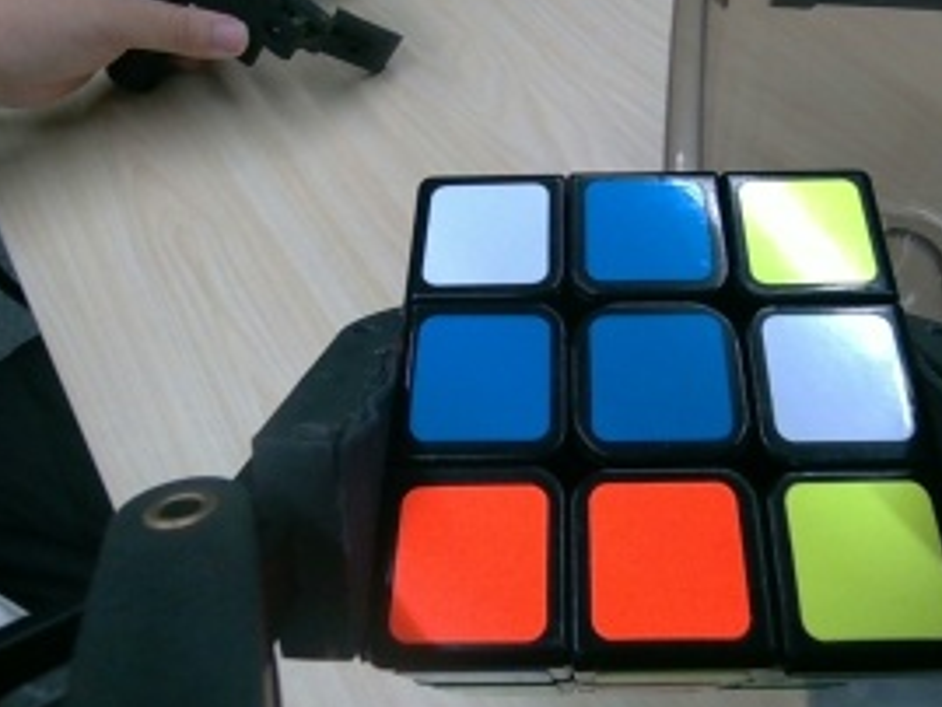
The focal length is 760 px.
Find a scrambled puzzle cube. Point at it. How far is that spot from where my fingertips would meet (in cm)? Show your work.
Where the fingertips would meet: at (633, 352), depth ≈ 11.2 cm
Scrambled puzzle cube: at (660, 414), depth ≈ 8.3 cm
Forward = object depth − fingertip depth = 8.3 − 11.2 = -2.9 cm
Right of the fingertips ≈ 0.1 cm
Down from the fingertips ≈ 0.5 cm
Straight-line distance = √(forward² + right² + down²) = √((-2.9)² + 0.1² + 0.5²) = 2.9 cm
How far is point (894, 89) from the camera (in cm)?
31.7
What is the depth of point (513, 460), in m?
0.081
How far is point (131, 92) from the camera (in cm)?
41.7
